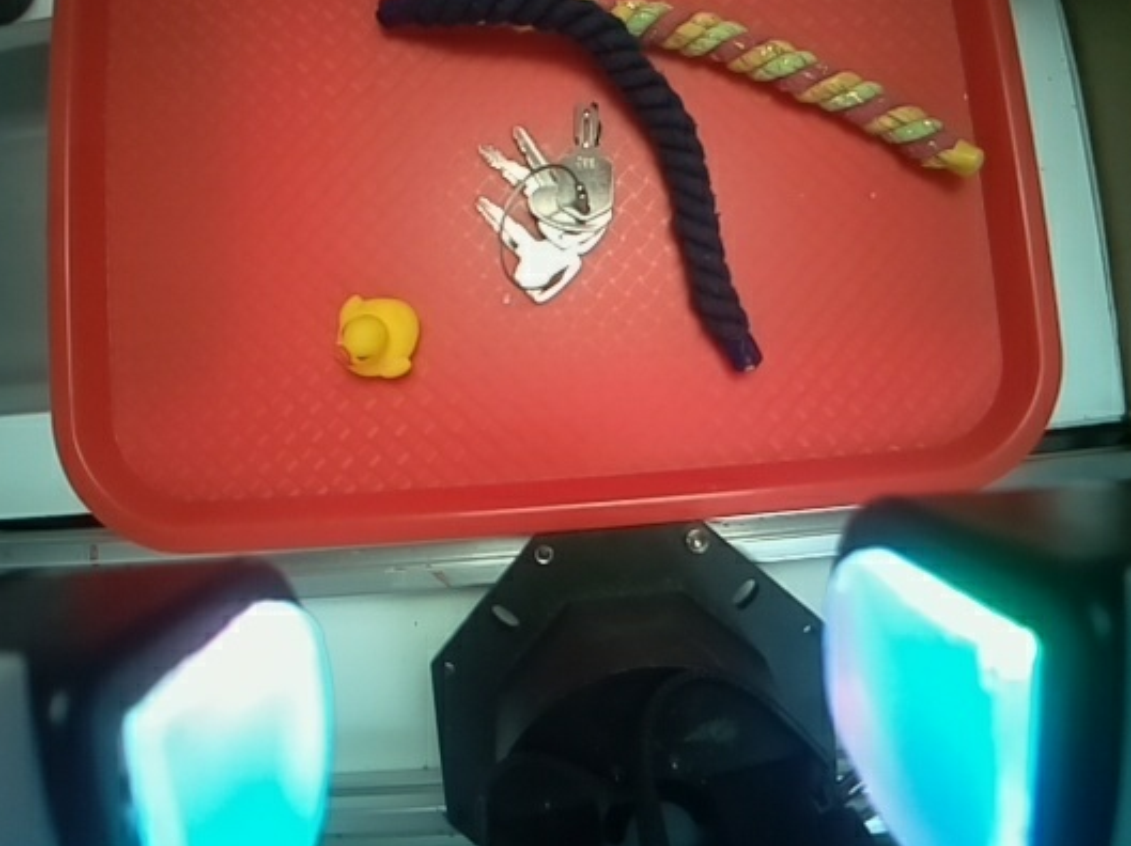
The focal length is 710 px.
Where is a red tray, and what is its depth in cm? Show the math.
Pixel: (191, 449)
Opposite edges: (50, 206), (1032, 144)
Size in pixels = sqrt((1032 - 50)^2 + (206 - 144)^2) = 984 px
Physical size ≈ 39.9 cm
Depth = focal length * physical size / size in pixels = 710 * 39.9 / 984 = 28.8 cm
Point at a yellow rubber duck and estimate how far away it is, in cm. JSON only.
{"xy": [377, 340], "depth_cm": 26.6}
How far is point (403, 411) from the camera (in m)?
0.28
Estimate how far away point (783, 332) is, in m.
0.29
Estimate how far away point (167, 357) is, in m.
0.28
